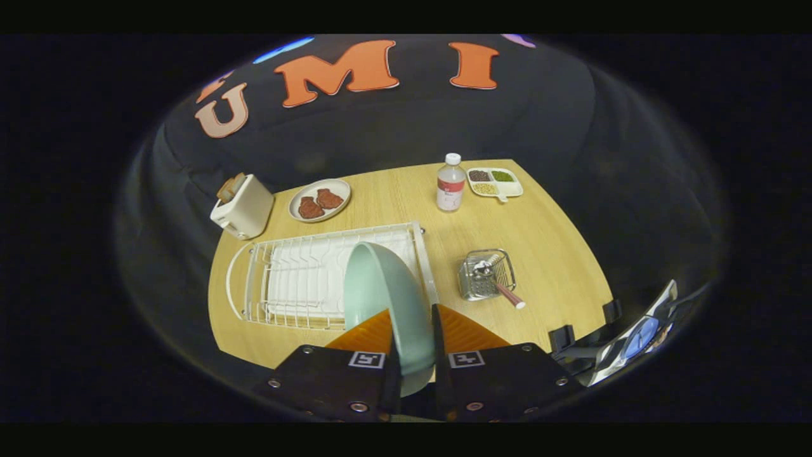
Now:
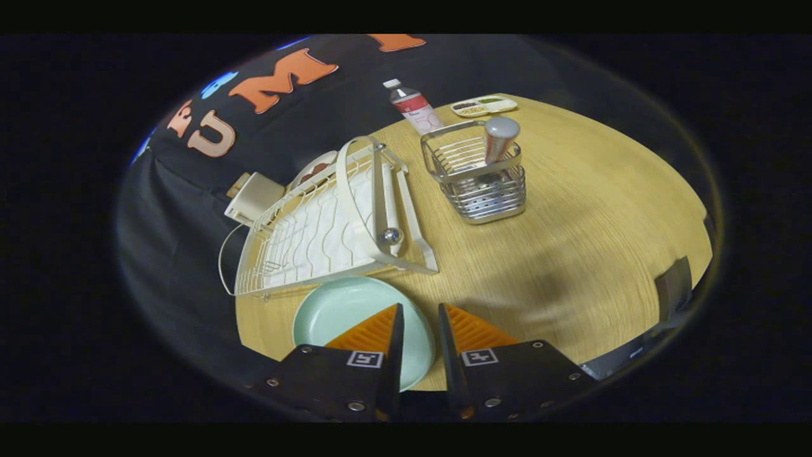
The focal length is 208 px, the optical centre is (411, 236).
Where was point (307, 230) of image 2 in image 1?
[319, 268]
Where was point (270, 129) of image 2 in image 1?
[284, 128]
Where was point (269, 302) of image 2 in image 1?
[268, 327]
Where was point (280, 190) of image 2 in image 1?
[270, 200]
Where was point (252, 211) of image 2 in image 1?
[243, 223]
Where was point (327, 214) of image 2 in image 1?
[343, 260]
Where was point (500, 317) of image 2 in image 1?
hidden
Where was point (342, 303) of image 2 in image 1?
hidden
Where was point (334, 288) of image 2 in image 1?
hidden
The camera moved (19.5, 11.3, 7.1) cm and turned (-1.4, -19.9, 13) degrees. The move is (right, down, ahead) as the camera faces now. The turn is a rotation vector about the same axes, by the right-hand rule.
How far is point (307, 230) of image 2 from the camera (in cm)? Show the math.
In image 1: (319, 268)
Lens distortion: too large to triangulate
Depth by eye: about 40.6 cm
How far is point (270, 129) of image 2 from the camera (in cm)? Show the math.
In image 1: (284, 128)
Lens distortion: too large to triangulate
Depth by eye: about 49.6 cm
